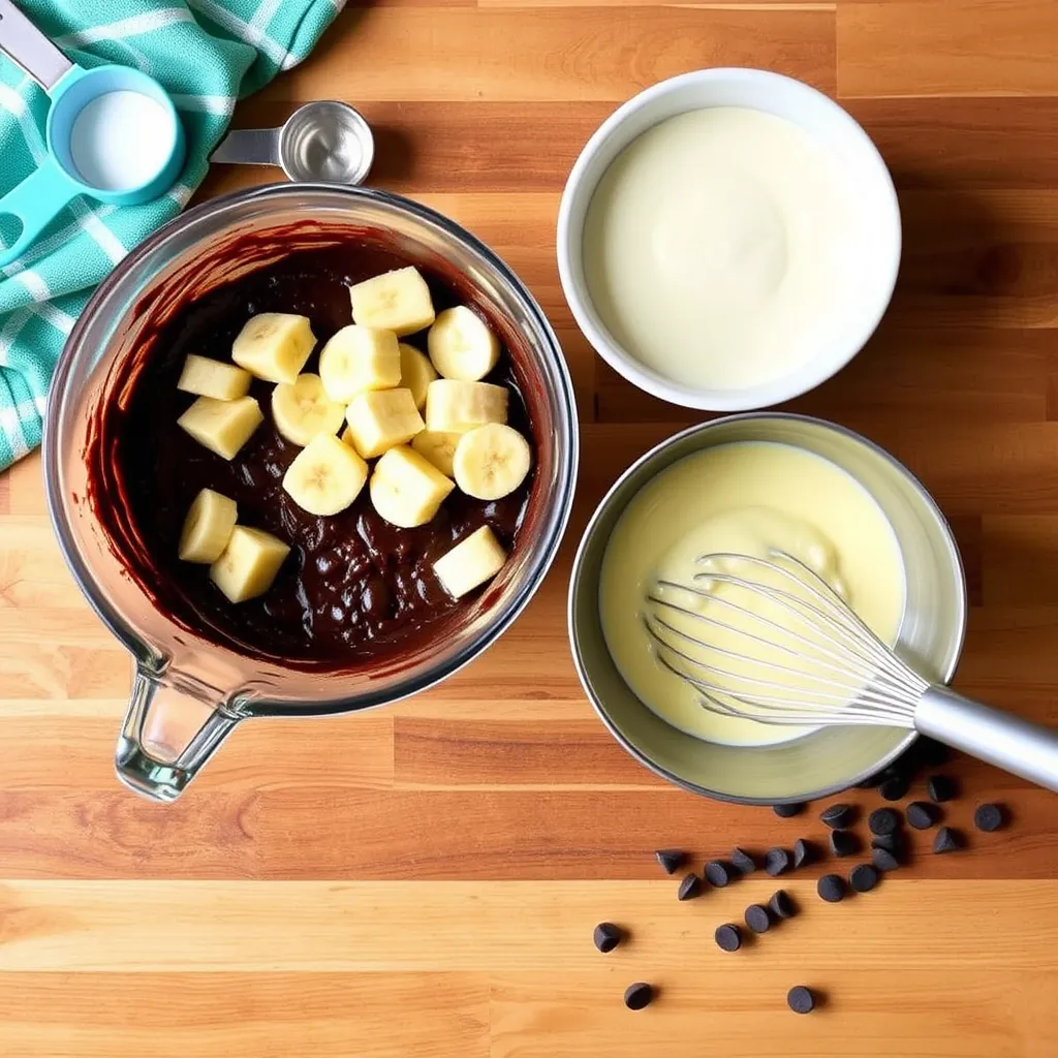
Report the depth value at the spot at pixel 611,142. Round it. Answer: 0.68 metres
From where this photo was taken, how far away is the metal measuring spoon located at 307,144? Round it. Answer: 0.73 metres
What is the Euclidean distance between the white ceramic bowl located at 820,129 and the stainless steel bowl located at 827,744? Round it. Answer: 0.24 metres
